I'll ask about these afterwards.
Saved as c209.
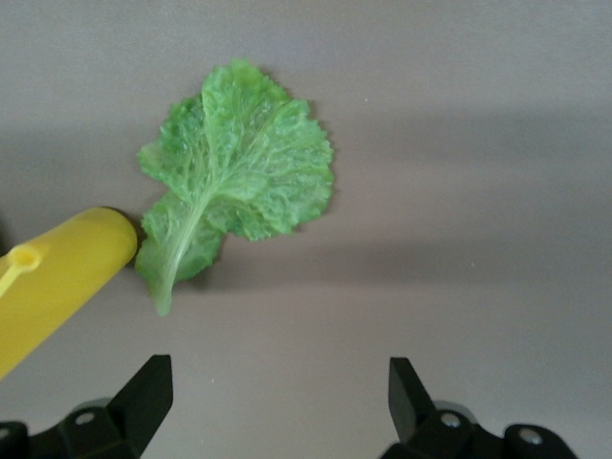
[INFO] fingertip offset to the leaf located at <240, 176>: 1.3 inches to the left, 3.4 inches up, 3.4 inches forward
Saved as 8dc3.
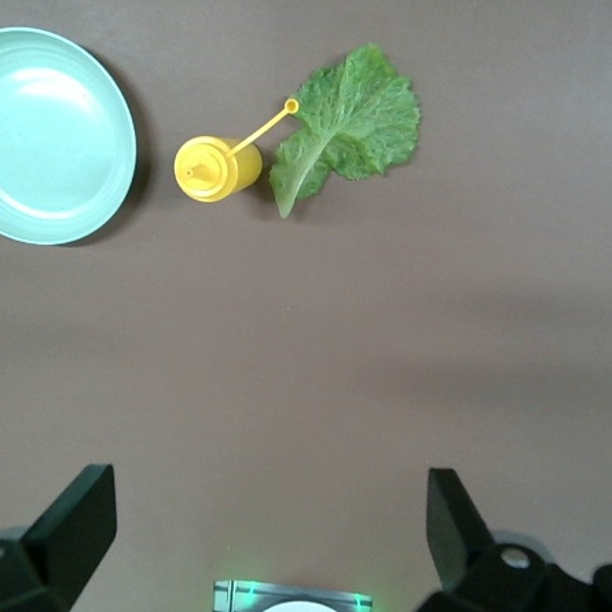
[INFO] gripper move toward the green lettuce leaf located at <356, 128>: 2.2 inches to the right, 6.6 inches up, 13.8 inches forward
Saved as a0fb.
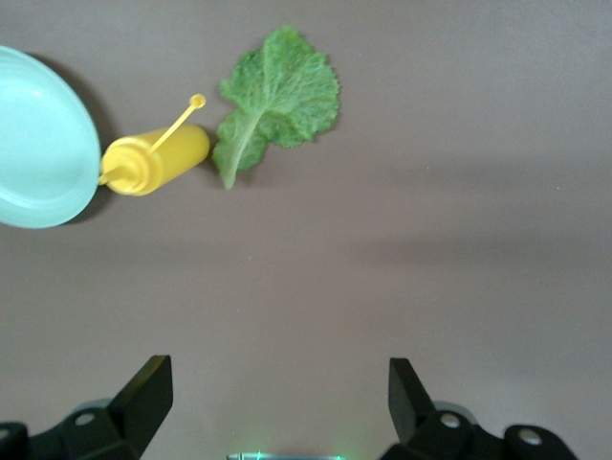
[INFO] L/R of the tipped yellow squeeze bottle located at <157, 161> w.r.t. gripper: left
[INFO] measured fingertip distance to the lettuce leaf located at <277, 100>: 11.8 inches
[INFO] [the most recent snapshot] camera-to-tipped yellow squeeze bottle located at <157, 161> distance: 11.7 inches
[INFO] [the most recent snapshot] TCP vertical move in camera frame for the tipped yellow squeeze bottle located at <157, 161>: up
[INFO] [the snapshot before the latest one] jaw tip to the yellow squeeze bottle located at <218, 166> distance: 10.4 inches
